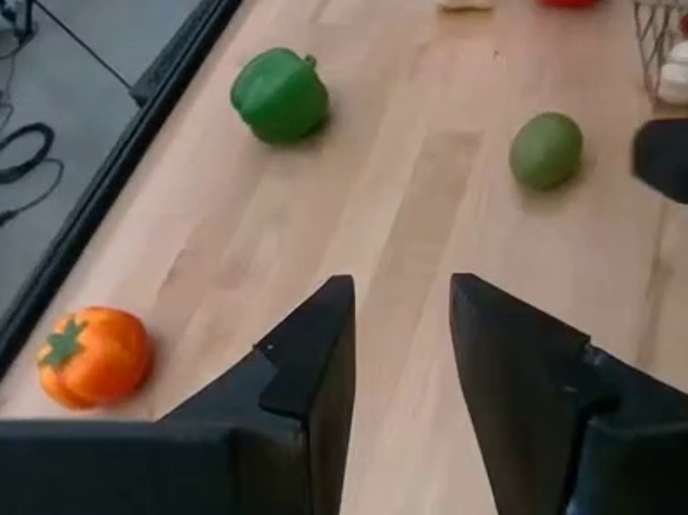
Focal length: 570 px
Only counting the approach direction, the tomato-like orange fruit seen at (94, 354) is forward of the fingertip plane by 0.256 m.
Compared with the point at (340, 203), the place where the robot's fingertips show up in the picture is lower.
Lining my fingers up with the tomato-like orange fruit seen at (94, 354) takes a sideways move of 0.196 m left.
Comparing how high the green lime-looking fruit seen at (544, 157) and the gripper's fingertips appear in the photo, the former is higher.
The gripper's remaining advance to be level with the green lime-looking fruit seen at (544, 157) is 0.300 m.
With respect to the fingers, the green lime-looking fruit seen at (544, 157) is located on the right.
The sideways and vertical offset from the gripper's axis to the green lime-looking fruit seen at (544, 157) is 0.132 m right and 0.049 m down.
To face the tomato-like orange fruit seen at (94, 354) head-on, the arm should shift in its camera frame down.
